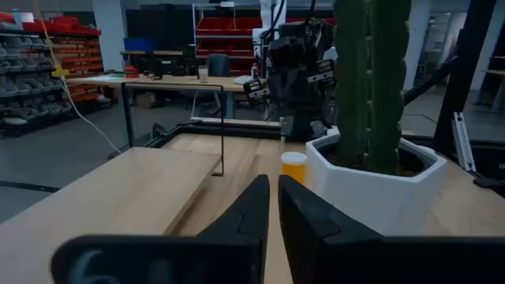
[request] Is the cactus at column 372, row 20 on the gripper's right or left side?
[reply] right
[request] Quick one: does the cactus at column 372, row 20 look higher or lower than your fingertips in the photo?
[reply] higher
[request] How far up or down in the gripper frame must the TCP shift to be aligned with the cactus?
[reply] 8.2cm up
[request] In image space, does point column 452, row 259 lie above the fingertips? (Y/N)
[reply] N
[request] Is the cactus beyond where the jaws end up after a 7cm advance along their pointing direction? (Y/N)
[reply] Y
